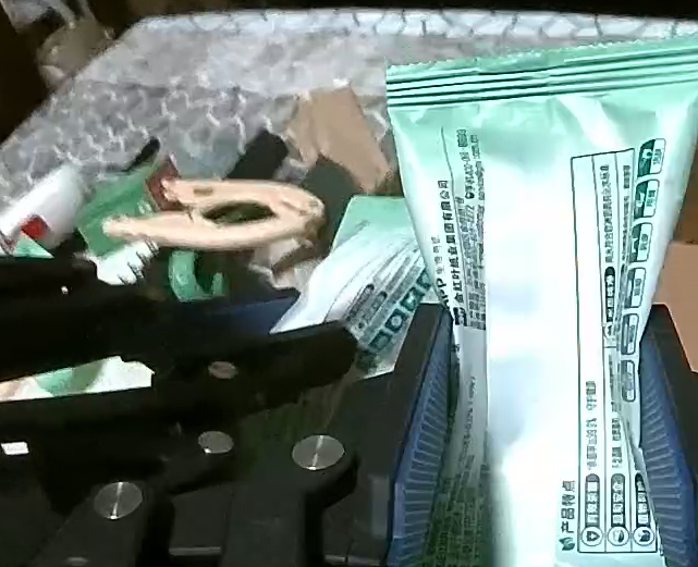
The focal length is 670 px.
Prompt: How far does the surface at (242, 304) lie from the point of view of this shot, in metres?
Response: 0.191

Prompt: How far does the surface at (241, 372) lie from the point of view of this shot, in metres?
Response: 0.161

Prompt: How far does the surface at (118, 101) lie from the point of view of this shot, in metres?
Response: 0.591

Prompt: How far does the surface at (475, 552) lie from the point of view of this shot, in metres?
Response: 0.105

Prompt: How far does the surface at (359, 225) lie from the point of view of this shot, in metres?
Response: 0.218

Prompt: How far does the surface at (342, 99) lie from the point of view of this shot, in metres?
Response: 0.460

